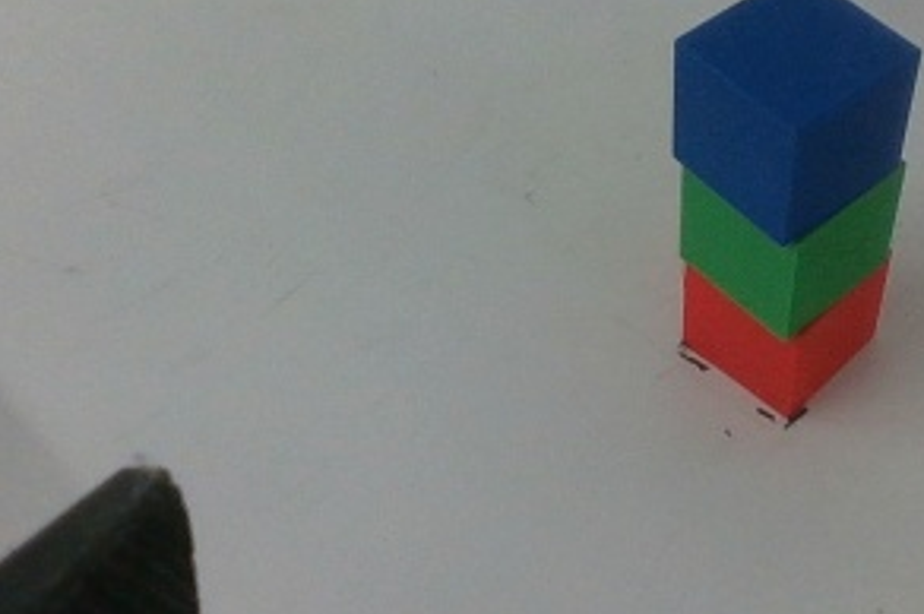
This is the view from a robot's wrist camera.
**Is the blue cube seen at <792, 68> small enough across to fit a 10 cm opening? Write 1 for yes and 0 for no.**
1

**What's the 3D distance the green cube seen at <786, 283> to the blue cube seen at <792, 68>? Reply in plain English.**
The distance from the green cube seen at <786, 283> to the blue cube seen at <792, 68> is 7.6 cm.

